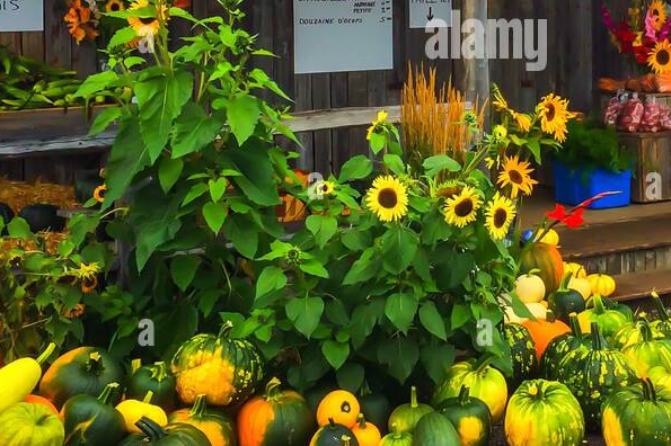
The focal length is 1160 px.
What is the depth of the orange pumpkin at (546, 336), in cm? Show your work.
Opposite edges: (535, 353), (568, 324)
True size ≈ 19.6 cm
Apparent size = sqrt((568 - 535)^2 + (353 - 324)^2) = 44 px
Distance = focal length * true size / apparent size = 1160 * 19.6 / 44 = 516.7 cm
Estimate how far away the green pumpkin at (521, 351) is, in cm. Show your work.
Opposite edges: (506, 321), (518, 386)
True size ≈ 28.2 cm
Apparent size = sqrt((518 - 506)^2 + (386 - 321)^2) = 66 px
Distance = focal length * true size / apparent size = 1160 * 28.2 / 66 = 495.6 cm
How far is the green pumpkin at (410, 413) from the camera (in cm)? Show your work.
Opposite edges: (419, 398), (388, 431)
True size ≈ 17.3 cm
Apparent size = sqrt((419 - 388)^2 + (431 - 398)^2) = 45 px
Distance = focal length * true size / apparent size = 1160 * 17.3 / 45 = 446.0 cm
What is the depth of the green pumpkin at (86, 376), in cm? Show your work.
Opposite edges: (38, 391), (122, 363)
True size ≈ 32.8 cm
Apparent size = sqrt((122 - 38)^2 + (391 - 363)^2) = 89 px
Distance = focal length * true size / apparent size = 1160 * 32.8 / 89 = 427.5 cm
